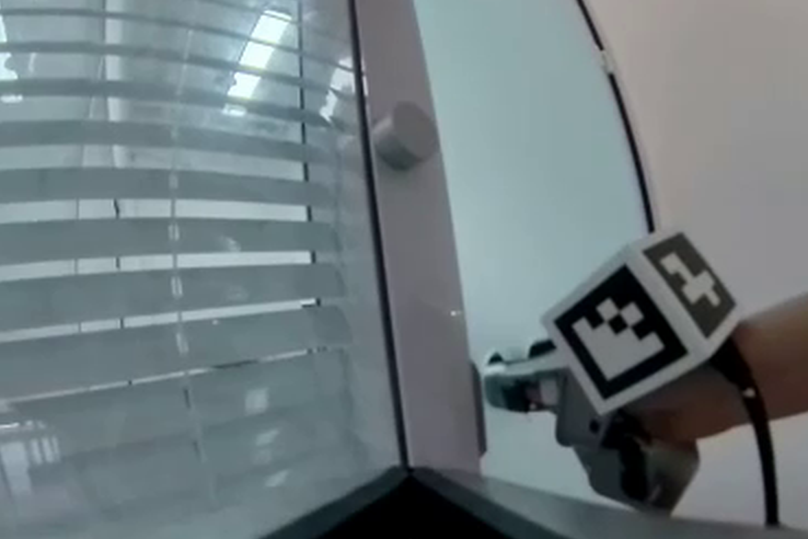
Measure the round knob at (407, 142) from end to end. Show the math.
True size ≈ 2.6 cm
Edge pixels: (385, 117), (425, 161)
Size in pixels = √((425 - 385)² + (161 - 117)²) = 59 px
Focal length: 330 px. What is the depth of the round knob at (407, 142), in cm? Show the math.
Depth = focal length × true size / size in pixels = 330 × 2.6 / 59 = 14.5 cm
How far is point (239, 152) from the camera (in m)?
0.114
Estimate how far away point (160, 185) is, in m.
0.099
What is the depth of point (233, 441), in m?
0.105
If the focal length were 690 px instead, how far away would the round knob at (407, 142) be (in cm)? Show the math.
Depth = focal length × true size / size in pixels = 690 × 2.6 / 59 = 30.4 cm
